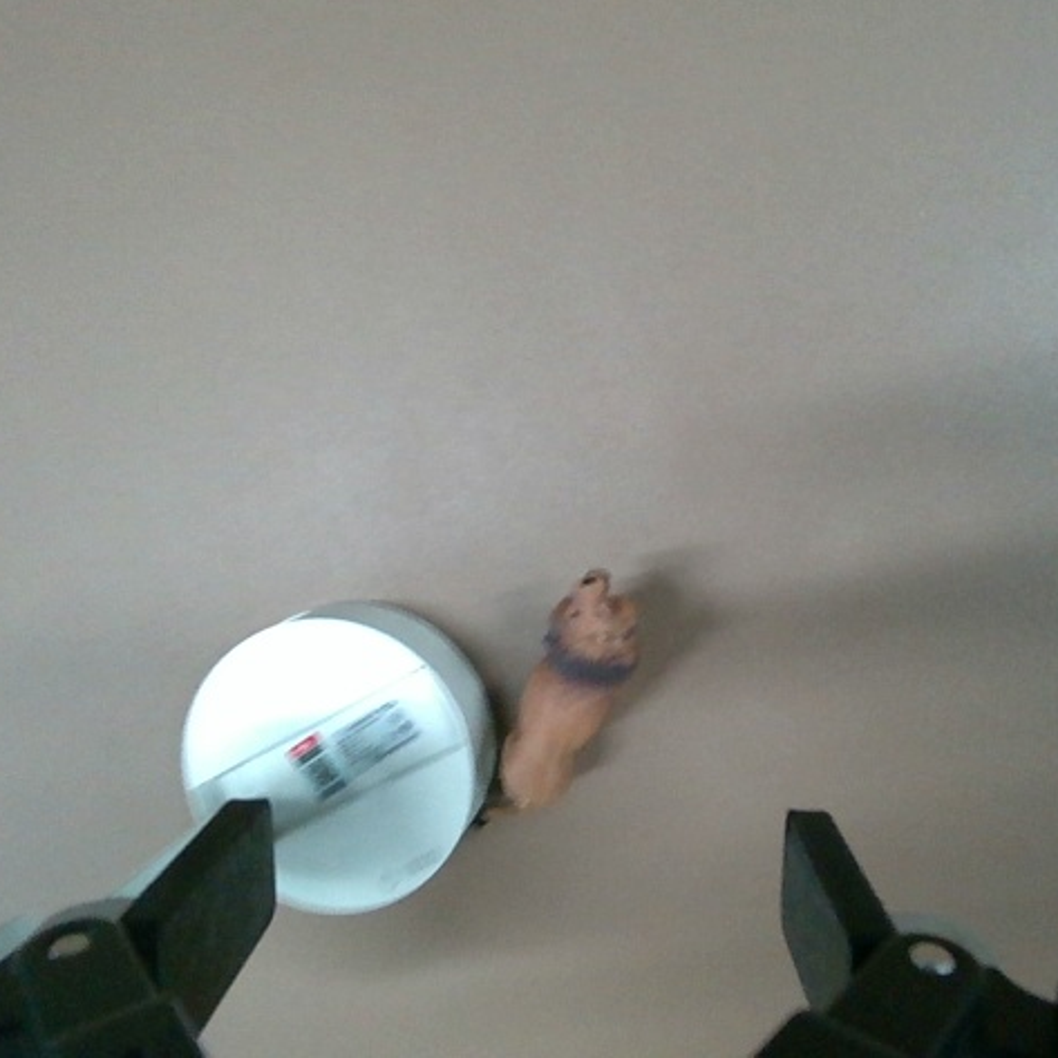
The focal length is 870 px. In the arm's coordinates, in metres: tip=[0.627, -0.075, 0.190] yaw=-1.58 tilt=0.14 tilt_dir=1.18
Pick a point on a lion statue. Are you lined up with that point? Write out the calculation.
Lion statue: at (571, 705)
Where the gripper would land: (602, 704)
Offset right in the picture ~ -0.011 m
Offset up in the picture ~ -0.001 m
Picture right, in the arm's axes = (cos(yaw), sin(yaw)) = (cos(-1.58), sin(-1.58)) = (-0.009, -1.000)
Picture up, in the arm's axes = (-sin(yaw), cos(yaw)) = (1.000, -0.009)
Move = offset right * picture right + offset up * picture up = -0.011 * (-0.009, -1.000) + (-0.001) * (1.000, -0.009) = (-0.001, 0.011) m
New position = tip + move = (0.627, -0.075) + (-0.001, 0.011) = (0.626, -0.064) m
Distance to move = sqrt((-0.001)**2 + 0.011**2) = 0.011 m
Lined up (within 0.02 m)? 0.011 < 0.02, so yes
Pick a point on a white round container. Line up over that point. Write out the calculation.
White round container: at (334, 759)
Where the gripper would land: (602, 704)
Offset right in the picture ~ -0.110 m
Offset up in the picture ~ -0.031 m
Picture right, in the arm's axes = (cos(yaw), sin(yaw)) = (cos(-1.58), sin(-1.58)) = (-0.009, -1.000)
Picture up, in the arm's axes = (-sin(yaw), cos(yaw)) = (1.000, -0.009)
Move = offset right * picture right + offset up * picture up = -0.110 * (-0.009, -1.000) + (-0.031) * (1.000, -0.009) = (-0.030, 0.110) m
New position = tip + move = (0.627, -0.075) + (-0.030, 0.110) = (0.597, 0.035) m
Distance to move = sqrt((-0.030)**2 + 0.110**2) = 0.114 m
Lined up before moving (within 0.02 m)? 0.114 >= 0.02, so no
